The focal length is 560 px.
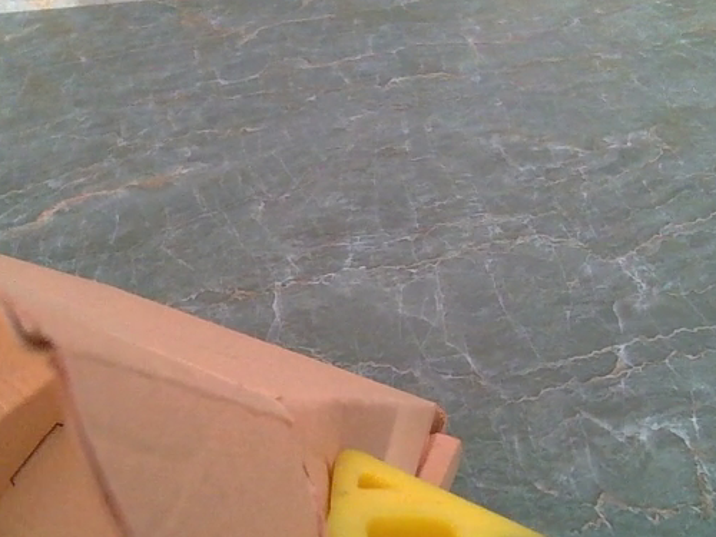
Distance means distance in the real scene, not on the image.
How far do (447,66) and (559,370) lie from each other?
8.64 inches

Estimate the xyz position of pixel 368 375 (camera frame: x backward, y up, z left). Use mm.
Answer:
(-213, -41, -4)

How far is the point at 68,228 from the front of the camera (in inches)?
11.71

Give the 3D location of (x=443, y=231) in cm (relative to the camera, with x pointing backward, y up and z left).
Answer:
(-25.9, 1.7, -3.9)

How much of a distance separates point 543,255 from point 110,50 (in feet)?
1.245

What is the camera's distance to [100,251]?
0.923 ft

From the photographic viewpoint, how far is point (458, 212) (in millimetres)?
266

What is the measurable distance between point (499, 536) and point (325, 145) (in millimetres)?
271

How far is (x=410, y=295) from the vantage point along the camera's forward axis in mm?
237

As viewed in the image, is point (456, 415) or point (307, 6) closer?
point (456, 415)

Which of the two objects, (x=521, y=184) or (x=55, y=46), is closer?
(x=521, y=184)

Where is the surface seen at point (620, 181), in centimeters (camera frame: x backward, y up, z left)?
(-26.6, 4.1, -12.2)

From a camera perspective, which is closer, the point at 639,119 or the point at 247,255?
the point at 247,255

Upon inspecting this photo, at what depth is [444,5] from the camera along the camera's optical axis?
407 mm

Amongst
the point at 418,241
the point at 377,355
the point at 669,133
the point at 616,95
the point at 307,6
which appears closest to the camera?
the point at 377,355

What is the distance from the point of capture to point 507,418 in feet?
0.643

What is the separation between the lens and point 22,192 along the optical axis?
32.5 cm

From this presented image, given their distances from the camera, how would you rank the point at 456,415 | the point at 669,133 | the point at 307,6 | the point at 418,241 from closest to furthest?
the point at 456,415 < the point at 418,241 < the point at 669,133 < the point at 307,6

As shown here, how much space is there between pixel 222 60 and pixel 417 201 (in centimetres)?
21.2

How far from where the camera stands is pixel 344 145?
12.29 inches

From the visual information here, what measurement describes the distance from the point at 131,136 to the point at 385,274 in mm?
206

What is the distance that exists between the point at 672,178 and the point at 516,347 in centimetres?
12.1

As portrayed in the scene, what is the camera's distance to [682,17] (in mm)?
352
